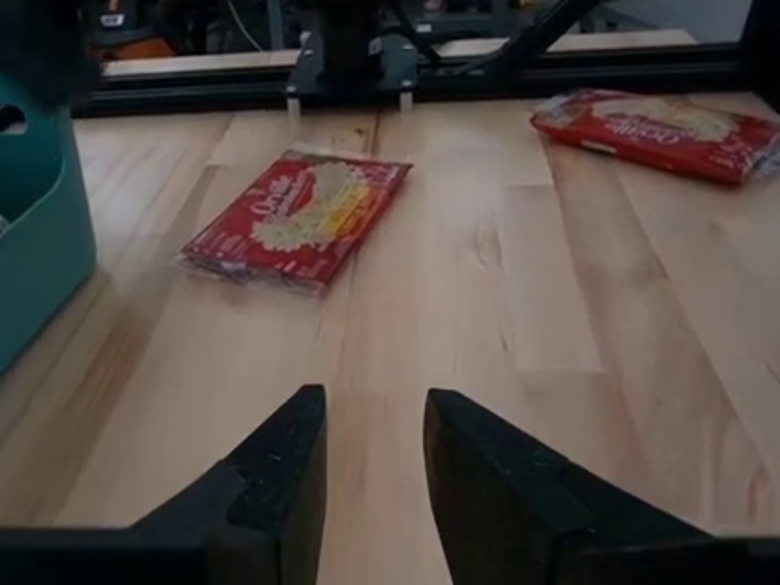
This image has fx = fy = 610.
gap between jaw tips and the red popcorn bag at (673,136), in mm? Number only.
443
